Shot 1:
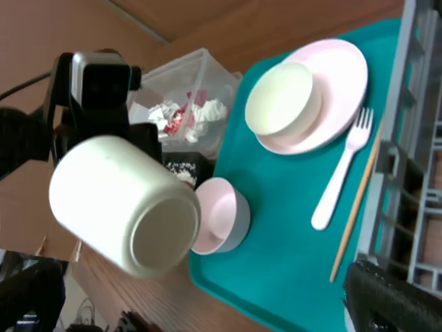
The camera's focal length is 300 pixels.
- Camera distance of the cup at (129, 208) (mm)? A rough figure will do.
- ~153 millimetres
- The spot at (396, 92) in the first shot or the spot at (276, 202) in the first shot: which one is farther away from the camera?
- The spot at (276, 202) in the first shot
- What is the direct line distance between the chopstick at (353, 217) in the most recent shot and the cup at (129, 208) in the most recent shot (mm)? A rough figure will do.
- ~281 millimetres
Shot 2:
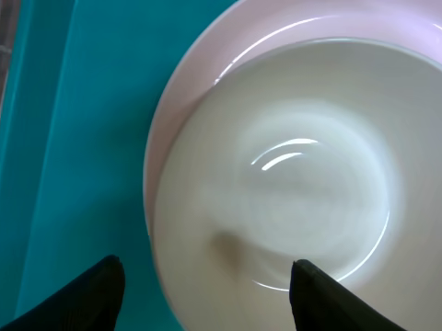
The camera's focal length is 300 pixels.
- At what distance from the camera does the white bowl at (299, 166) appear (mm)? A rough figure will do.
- ~144 millimetres
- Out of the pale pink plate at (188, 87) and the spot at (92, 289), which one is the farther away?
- The pale pink plate at (188, 87)
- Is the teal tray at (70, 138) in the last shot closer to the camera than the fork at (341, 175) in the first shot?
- Yes
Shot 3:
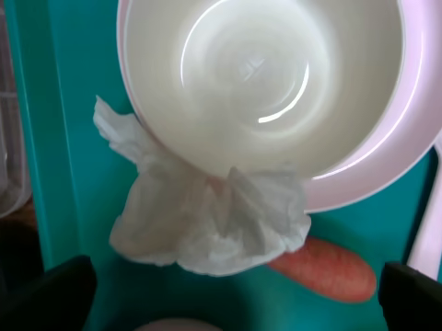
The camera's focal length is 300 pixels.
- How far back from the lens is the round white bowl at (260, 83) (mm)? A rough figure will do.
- ~171 millimetres
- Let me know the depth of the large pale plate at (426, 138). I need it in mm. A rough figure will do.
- ~158 millimetres
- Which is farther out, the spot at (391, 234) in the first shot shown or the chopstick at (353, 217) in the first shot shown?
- The chopstick at (353, 217) in the first shot shown
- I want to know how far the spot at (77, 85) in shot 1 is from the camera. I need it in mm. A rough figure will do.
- ~242 millimetres
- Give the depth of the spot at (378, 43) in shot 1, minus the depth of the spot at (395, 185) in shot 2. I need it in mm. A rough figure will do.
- 264 millimetres
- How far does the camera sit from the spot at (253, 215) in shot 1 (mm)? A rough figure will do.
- ~460 millimetres
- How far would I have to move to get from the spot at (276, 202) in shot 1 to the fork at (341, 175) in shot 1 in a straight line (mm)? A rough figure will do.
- ~101 millimetres
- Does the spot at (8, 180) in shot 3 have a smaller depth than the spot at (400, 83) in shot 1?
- Yes
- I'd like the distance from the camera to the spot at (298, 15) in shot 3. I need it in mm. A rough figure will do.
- ~166 millimetres
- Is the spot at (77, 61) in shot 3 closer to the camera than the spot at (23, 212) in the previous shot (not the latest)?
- No
